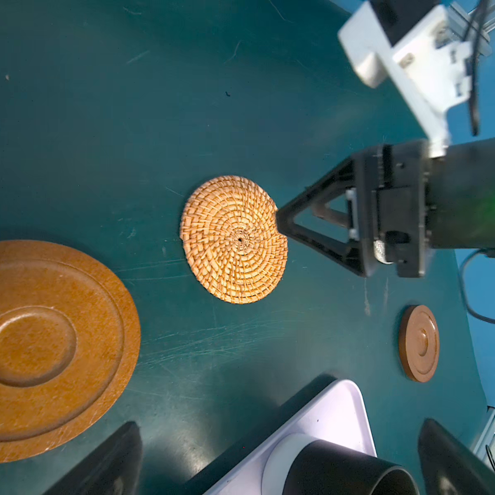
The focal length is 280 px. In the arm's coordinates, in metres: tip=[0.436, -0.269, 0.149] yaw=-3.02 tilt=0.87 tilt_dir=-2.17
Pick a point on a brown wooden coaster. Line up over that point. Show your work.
Brown wooden coaster: pixel (418, 339)
Where the gripper would land: (160, 373)
Error right in the picture: about 0.371 m
Error up in the picture: about 0.002 m
Picture right, in the arm's axes = (cos(yaw), sin(yaw)) = (cos(-3.02), sin(-3.02)) = (-0.993, -0.121)
Picture up, in the arm's axes = (-sin(yaw), cos(yaw)) = (0.121, -0.993)
Move = error right * picture right + error up * picture up = 0.371 * (-0.993, -0.121) + 0.002 * (0.121, -0.993) = (-0.368, -0.047) m
Target = tip + move = (0.436, -0.269) + (-0.368, -0.047) = (0.068, -0.316) m
Length of the move = sqrt((-0.368)^2 + (-0.047)^2) = 0.371 m
Lined up to begin with (within 0.02 m)? 0.371 >= 0.02, so no
